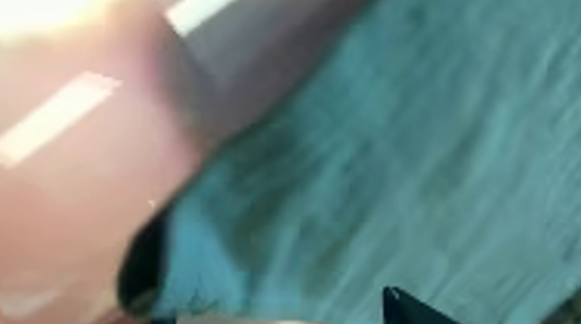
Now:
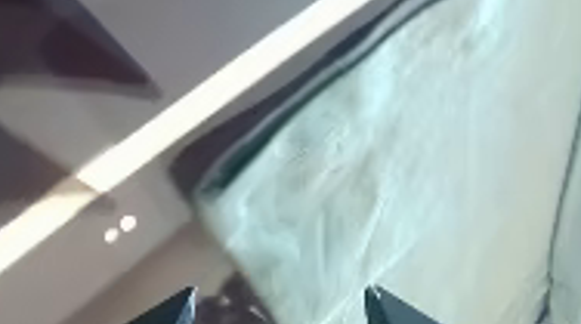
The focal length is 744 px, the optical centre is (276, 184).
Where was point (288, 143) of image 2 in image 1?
[387, 11]
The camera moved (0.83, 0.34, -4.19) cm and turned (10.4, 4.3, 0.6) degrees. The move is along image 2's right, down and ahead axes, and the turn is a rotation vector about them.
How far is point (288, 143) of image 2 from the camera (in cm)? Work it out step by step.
Same point in image 1: (387, 11)
Lens distortion: small
Without the rotation = (387, 11) rotated by (-10.4, -4.3, -0.6) degrees = (327, 149)
Disparity in x = 327 - 288 = 39 px
Pixels from centre = 327 - 276 = 51 px
Depth = (focal length × move right - pixels from centre × move ahead) / disparity = (744 × 0.83 - 51 × (-4.19)) / 39 = (617.52 - (-213.69)) / 39 = 831.21 / 39 = 21.3 cm
